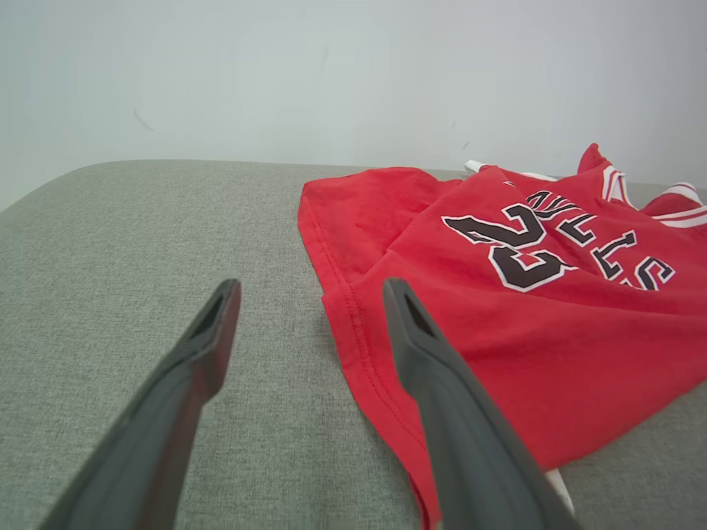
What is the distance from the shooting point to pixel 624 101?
0.651m

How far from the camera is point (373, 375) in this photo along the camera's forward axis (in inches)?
7.67

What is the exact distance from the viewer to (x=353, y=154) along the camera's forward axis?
640mm

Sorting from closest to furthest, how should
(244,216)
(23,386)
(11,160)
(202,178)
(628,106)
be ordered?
(23,386), (244,216), (202,178), (11,160), (628,106)

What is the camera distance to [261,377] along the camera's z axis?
19.2cm

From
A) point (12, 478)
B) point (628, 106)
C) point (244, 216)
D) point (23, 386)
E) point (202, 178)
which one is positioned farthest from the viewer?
point (628, 106)

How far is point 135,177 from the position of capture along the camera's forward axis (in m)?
0.379

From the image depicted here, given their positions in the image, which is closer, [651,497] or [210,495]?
[210,495]

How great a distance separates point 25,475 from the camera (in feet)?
0.467

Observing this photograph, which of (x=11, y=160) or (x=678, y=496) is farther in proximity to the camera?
(x=11, y=160)

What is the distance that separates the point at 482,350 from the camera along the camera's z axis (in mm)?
208

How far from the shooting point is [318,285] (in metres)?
0.246

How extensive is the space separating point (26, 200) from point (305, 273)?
32.9cm

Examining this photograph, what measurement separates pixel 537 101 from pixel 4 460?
769 millimetres

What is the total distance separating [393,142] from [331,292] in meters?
0.499

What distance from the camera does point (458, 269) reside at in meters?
0.257

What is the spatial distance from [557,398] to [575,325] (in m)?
0.047

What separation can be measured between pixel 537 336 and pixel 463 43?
0.524 metres

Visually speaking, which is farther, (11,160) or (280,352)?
(11,160)

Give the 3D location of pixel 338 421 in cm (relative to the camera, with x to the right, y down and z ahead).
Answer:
(-0.8, 7.8, 18.3)

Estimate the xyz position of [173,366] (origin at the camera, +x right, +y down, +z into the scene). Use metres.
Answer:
(-0.037, 0.021, 0.071)

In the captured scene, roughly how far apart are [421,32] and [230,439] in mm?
602

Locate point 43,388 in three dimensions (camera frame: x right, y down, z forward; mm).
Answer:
(-162, 66, 168)
